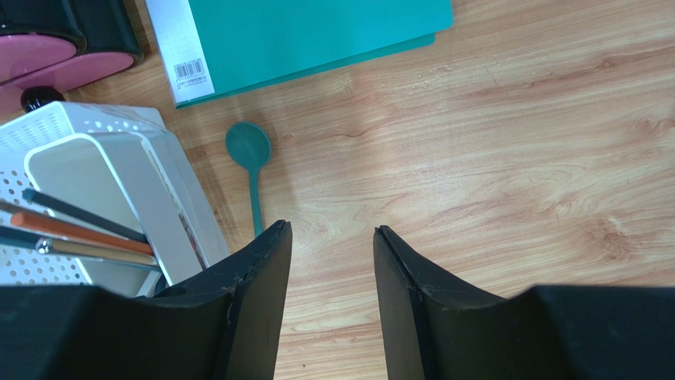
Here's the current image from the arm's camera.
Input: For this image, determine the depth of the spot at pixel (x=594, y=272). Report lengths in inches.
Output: Its depth is about 11.6in.
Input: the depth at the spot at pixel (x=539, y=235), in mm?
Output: Close to 294mm.
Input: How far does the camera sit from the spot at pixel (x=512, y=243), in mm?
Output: Approximately 299mm.
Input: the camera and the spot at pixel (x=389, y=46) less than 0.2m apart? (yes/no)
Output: No.
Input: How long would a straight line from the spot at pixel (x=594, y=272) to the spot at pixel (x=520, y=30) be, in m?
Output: About 0.215m, straight-line.
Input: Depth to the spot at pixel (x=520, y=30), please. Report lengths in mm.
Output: Depth: 267mm.
